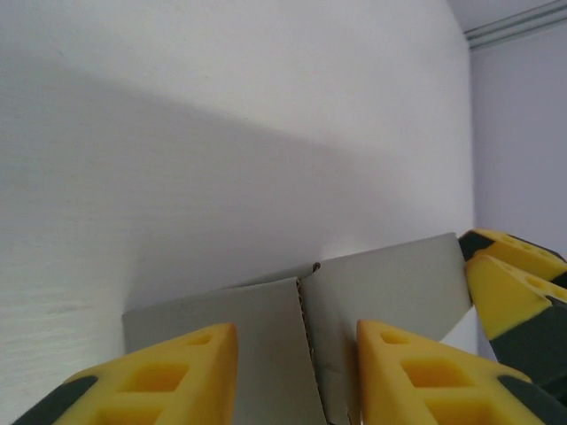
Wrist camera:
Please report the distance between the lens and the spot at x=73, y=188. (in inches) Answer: 5.2 in
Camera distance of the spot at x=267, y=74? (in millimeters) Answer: 219 mm
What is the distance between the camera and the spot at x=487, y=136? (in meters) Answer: 0.701 m
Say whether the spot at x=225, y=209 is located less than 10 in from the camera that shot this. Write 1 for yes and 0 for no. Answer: 1
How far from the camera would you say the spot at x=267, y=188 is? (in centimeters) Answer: 21.6 cm
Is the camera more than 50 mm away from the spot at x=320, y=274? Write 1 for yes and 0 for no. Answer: 1
